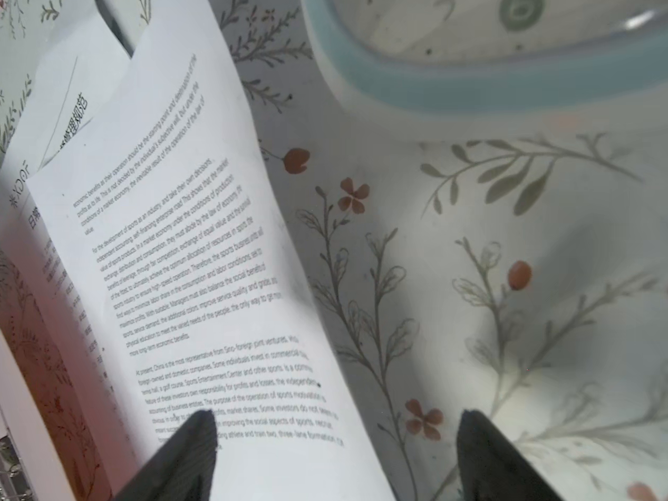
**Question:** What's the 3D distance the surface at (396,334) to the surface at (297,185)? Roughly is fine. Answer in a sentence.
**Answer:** The distance separating the surface at (396,334) and the surface at (297,185) is roughly 6 cm.

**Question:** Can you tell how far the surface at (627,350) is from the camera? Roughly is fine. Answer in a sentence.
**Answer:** In this image, the depth of the surface at (627,350) is roughly 9 cm.

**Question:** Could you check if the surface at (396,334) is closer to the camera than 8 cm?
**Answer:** No

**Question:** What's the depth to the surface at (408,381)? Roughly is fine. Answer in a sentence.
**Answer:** The depth of the surface at (408,381) is 12 cm.

